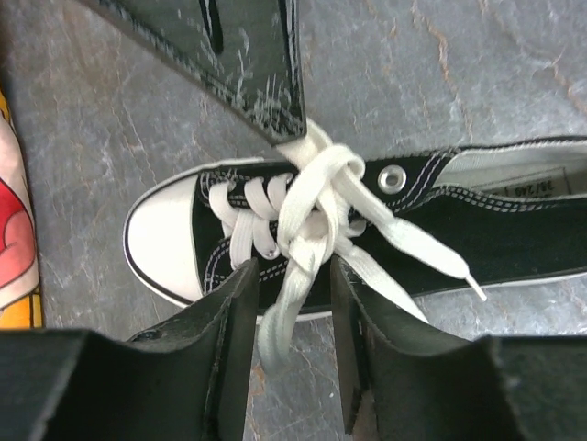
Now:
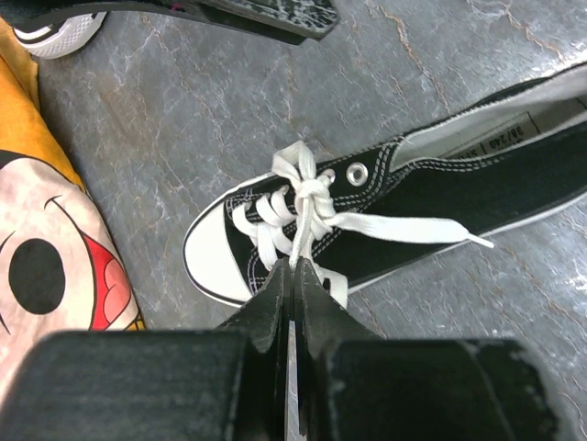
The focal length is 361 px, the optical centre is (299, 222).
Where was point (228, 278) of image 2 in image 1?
[179, 268]
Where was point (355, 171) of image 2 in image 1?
[389, 176]
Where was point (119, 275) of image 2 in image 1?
[26, 232]
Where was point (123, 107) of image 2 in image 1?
[91, 36]
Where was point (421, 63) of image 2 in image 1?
[455, 90]
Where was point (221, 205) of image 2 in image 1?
[193, 178]
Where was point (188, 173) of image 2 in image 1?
[153, 134]
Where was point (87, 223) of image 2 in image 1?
[1, 159]
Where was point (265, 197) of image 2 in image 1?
[259, 180]
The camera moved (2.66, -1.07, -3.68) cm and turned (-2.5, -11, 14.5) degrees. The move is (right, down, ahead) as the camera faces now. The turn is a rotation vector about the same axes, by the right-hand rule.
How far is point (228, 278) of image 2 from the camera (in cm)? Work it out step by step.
Same point in image 1: (179, 268)
Lens distortion: small
Without the rotation = (179, 268) rotated by (2.5, 11, -14.5) degrees = (264, 269)
Parallax in x = 264 - 228 = 36 px
Pixels from centre = 264 - 299 = -35 px
Depth = (focal length * move right - pixels from centre * move ahead) / parallax = (361 * 2.66 - (-35) * (-3.68)) / 36 = (960.26 - 128.8) / 36 = 831.46 / 36 = 23.1 cm
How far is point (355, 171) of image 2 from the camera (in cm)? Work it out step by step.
Same point in image 1: (389, 176)
Lens distortion: small
Without the rotation = (389, 176) rotated by (2.5, 11, -14.5) degrees = (450, 124)
Parallax in x = 450 - 355 = 95 px
Pixels from centre = 450 - 299 = 151 px
Depth = (focal length * move right - pixels from centre * move ahead) / parallax = (361 * 2.66 - 151 * (-3.68)) / 95 = (960.26 - (-555.68)) / 95 = 1515.94 / 95 = 16.0 cm
